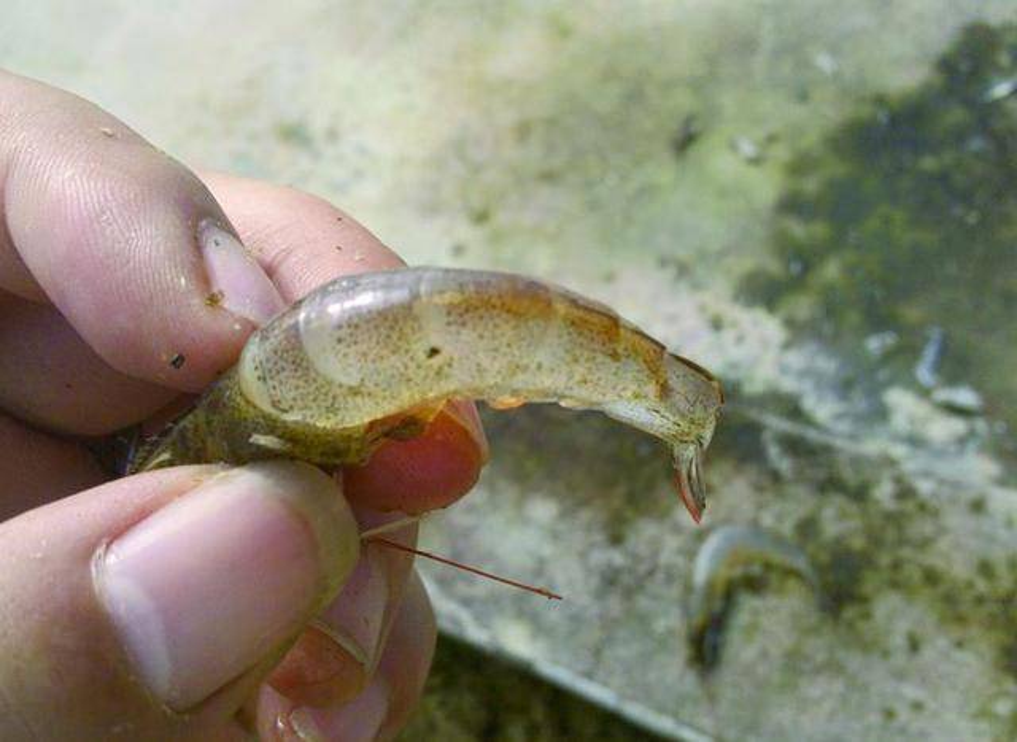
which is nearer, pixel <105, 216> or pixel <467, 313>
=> pixel <467, 313>
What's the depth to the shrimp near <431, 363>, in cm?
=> 12.0
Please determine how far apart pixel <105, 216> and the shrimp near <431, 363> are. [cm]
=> 3.4
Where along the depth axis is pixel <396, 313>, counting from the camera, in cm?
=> 11.8
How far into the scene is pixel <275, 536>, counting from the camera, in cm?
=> 12.4
